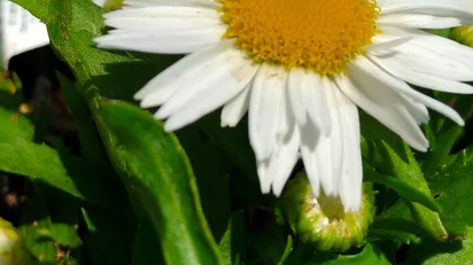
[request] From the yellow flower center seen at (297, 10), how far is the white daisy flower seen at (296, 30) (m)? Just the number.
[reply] 0.004
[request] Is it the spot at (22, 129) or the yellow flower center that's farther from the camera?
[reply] spot at (22, 129)
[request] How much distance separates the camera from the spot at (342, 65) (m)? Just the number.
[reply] 0.217
